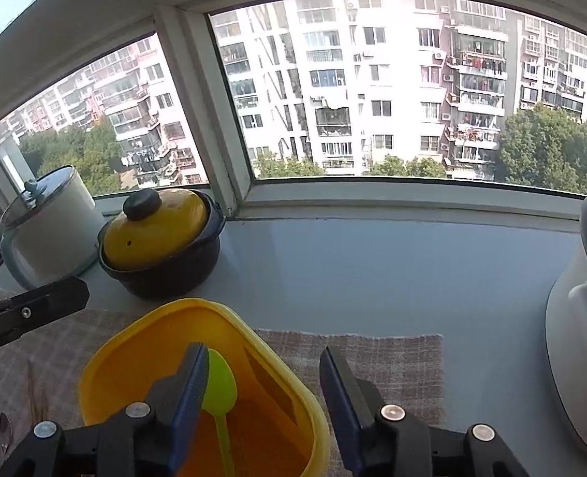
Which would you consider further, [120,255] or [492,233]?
[492,233]

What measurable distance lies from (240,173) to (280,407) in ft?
1.22

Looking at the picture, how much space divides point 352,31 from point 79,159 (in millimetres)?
567

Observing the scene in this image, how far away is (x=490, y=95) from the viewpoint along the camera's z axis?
1.143ft

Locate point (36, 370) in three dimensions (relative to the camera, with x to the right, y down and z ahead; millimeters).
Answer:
(-357, 178, 309)

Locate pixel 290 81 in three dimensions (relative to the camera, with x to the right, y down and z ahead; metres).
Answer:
(0.001, -0.215, 0.398)

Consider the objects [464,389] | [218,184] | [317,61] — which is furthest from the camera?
[218,184]

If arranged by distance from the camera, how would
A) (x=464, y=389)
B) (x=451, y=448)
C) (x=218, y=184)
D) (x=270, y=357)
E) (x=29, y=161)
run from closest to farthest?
1. (x=451, y=448)
2. (x=270, y=357)
3. (x=464, y=389)
4. (x=218, y=184)
5. (x=29, y=161)

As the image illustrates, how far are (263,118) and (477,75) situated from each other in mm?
314

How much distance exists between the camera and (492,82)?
0.34 meters

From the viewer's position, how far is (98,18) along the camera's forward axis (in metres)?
0.29

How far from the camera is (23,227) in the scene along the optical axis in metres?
0.35

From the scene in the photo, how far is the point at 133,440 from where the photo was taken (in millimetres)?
57

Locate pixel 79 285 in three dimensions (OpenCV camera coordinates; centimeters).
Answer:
(-10.8, 2.2, 13.5)

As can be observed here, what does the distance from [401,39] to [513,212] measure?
30.2cm

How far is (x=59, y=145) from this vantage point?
1.714 ft

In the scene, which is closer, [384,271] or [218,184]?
[384,271]

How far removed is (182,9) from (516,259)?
531 mm

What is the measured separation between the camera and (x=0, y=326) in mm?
82

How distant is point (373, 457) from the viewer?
0.06 metres

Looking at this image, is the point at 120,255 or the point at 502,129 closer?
the point at 120,255

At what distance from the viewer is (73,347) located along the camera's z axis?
33.6 centimetres

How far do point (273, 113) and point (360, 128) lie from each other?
126mm
